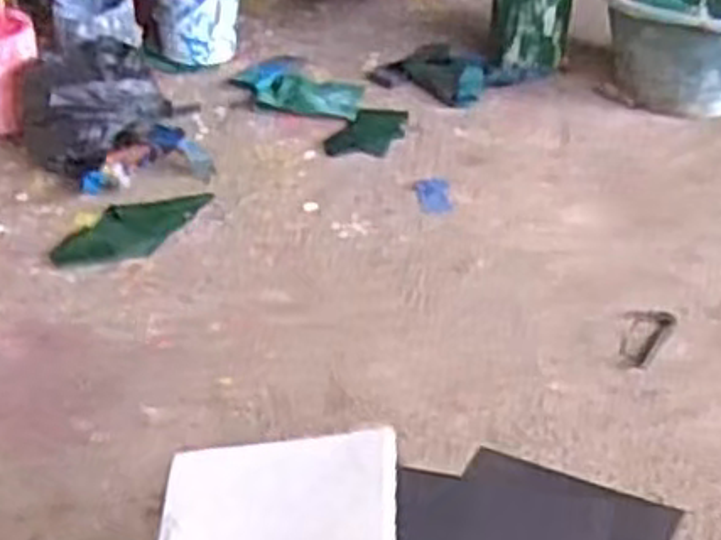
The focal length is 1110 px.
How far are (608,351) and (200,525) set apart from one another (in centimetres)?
54.5

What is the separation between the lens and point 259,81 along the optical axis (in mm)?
1428

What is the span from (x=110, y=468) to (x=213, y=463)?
0.313m

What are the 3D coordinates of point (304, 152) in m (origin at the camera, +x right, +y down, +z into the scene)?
(-0.068, -0.141, 1.329)

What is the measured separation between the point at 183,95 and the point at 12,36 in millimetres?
238

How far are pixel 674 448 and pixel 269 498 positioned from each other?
472 millimetres

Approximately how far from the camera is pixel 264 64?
4.780 ft

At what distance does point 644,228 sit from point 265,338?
44.1 cm

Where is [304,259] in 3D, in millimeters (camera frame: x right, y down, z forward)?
(-60, -12, 1170)

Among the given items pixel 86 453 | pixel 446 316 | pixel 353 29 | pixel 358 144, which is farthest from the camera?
pixel 353 29

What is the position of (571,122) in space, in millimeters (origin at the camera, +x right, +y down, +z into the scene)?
(254, -180, 1374)

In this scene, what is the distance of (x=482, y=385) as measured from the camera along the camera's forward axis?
3.396 ft

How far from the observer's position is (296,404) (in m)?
1.011

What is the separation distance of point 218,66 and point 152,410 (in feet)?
2.000

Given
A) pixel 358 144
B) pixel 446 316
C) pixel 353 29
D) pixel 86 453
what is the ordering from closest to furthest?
pixel 86 453 → pixel 446 316 → pixel 358 144 → pixel 353 29

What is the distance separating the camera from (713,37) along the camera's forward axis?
1324mm

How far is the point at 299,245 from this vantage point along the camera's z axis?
46.78 inches

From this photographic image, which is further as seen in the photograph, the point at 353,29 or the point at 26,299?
the point at 353,29

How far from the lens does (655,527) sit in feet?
2.265

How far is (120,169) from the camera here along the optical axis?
122.8 cm

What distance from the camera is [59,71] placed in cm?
124.1

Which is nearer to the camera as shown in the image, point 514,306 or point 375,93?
point 514,306

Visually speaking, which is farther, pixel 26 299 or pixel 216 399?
pixel 26 299
